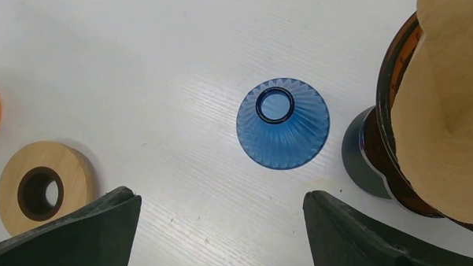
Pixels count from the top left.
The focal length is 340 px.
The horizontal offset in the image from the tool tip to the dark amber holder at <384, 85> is 6.3 cm to the right.
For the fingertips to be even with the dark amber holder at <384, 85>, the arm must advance 2.1 cm.
